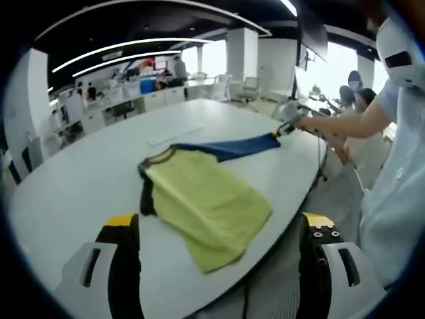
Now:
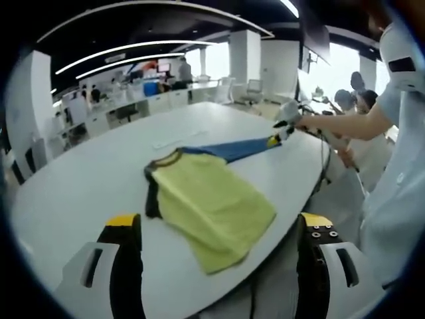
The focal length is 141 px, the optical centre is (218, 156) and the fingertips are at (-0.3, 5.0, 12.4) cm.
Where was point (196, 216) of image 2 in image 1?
[191, 214]
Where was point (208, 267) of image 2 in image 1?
[205, 265]
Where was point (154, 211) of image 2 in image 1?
[149, 208]
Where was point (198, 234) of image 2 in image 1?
[194, 231]
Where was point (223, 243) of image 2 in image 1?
[219, 240]
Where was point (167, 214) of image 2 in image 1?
[161, 212]
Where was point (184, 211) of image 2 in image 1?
[180, 208]
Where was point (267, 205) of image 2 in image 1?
[264, 202]
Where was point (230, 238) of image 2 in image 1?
[227, 235]
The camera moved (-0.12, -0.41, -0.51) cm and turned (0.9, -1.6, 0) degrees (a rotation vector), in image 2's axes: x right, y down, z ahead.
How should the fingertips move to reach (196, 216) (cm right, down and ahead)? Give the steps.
In image 1: (191, 214)
Lens distortion: small
With the camera's turn undone = (191, 214) rotated by (-0.9, 1.6, 0) degrees = (195, 216)
Disparity in x = 195 - 196 = -1 px, too small to triangulate
Depth ~ 29.7 cm
Right of the camera ~ -5.0 cm
Down from the camera ~ 13.8 cm
From the fingertips = (right, down, depth) - fingertips = (-5.0, 13.8, 29.7) - (-0.3, 5.0, 12.4) = (-4.7, 8.8, 17.3) cm
Would the fingertips close on that exact spot? no
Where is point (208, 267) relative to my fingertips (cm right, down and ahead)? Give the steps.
In image 1: (205, 265)
Lens distortion: too large to triangulate
Depth ~ 21.2 cm
Right of the camera ~ -1.8 cm
Down from the camera ~ 21.7 cm
From the fingertips = (right, down, depth) - fingertips = (-1.8, 21.7, 21.2) - (-0.3, 5.0, 12.4) = (-1.5, 16.7, 8.8) cm
Would the fingertips close on that exact spot? no
